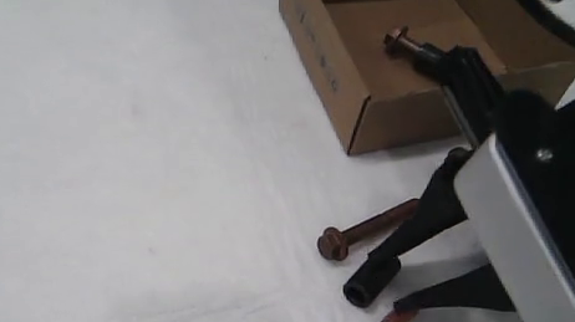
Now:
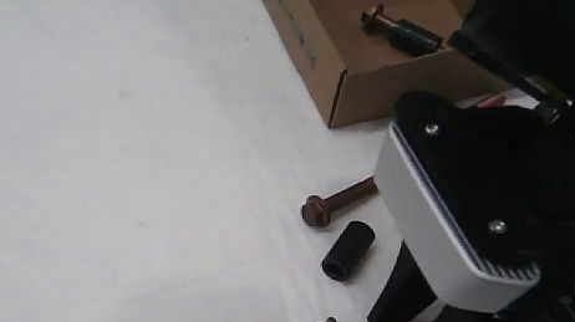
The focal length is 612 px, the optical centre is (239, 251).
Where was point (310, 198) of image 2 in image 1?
[327, 229]
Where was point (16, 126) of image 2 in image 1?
[25, 141]
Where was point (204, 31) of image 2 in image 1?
[222, 48]
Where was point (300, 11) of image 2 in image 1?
[323, 33]
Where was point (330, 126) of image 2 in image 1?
[349, 153]
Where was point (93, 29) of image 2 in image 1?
[108, 42]
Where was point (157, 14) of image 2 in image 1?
[174, 29]
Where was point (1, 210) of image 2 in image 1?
[5, 229]
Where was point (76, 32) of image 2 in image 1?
[90, 45]
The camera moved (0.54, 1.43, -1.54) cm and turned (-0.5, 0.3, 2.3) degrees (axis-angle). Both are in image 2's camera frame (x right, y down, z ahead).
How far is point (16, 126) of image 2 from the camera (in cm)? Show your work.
Match in image 1: (25, 141)
Lens distortion: small
With the camera's turn undone = (25, 141) rotated by (0.5, -0.3, -2.3) degrees = (17, 144)
Parallax in y = 144 - 126 = 18 px
Pixels from centre = 144 - 251 = -107 px
Depth = (focal length * move down - pixels from centre * move ahead) / parallax = (612 * 1.43 - (-107) * (-1.54)) / 18 = (875.16 - 164.78) / 18 = 710.38 / 18 = 39.5 cm
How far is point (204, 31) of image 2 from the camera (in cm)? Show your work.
Match in image 1: (222, 48)
Lens distortion: small
With the camera's turn undone = (222, 48) rotated by (0.5, -0.3, -2.3) degrees = (210, 43)
Parallax in y = 43 - 31 = 12 px
Pixels from centre = 43 - 251 = -208 px
Depth = (focal length * move down - pixels from centre * move ahead) / parallax = (612 * 1.43 - (-208) * (-1.54)) / 12 = (875.16 - 320.32) / 12 = 554.84 / 12 = 46.2 cm
